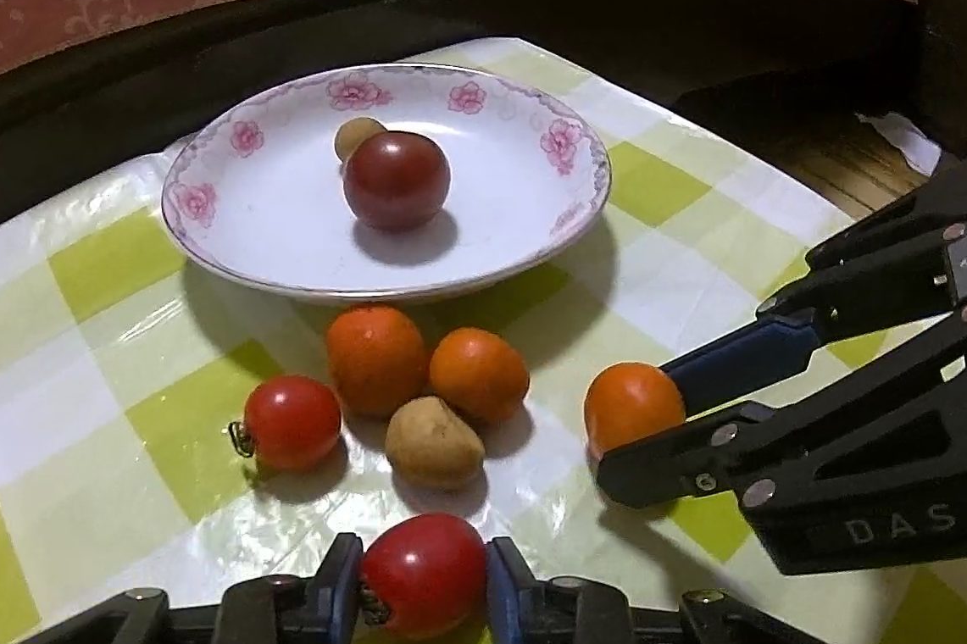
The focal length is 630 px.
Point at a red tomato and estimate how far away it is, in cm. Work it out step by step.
Location: (427, 574)
Edge pixels: (414, 516), (435, 637)
Size in pixels = sqrt((435 - 414)^2 + (637 - 516)^2) = 123 px
True size ≈ 3.0 cm
Distance = focal length * true size / size in pixels = 630 * 3.0 / 123 = 15.4 cm
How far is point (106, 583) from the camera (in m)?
0.164
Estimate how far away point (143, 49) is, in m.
0.277
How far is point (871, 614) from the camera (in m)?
0.152
